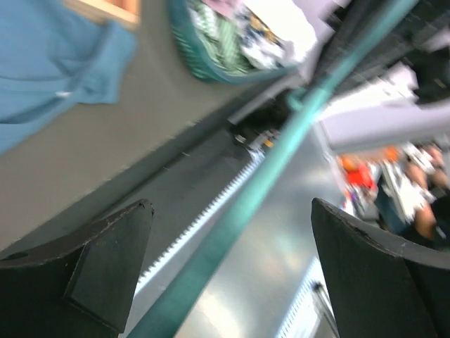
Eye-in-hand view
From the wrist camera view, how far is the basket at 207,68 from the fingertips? 41.6 cm
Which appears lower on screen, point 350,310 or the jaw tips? point 350,310
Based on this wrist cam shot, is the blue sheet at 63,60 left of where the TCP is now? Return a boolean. true
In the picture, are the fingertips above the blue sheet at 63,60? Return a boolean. false
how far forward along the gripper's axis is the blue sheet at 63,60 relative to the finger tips 28.1 cm
